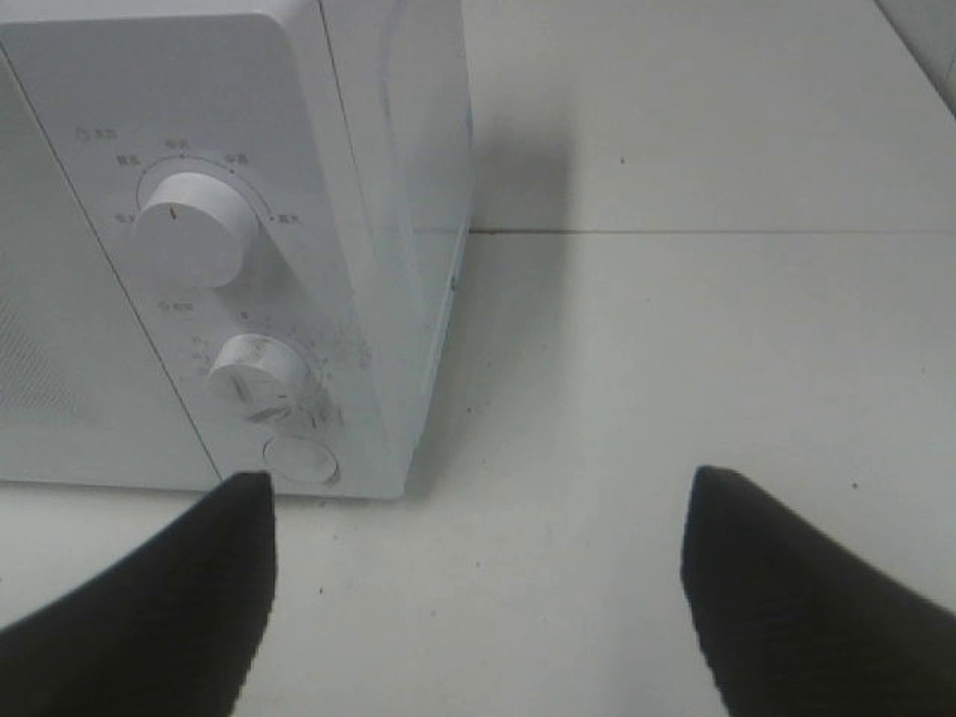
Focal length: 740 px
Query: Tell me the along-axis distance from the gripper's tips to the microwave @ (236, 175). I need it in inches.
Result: It's 6.0 in.
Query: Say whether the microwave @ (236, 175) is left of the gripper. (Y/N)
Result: Y
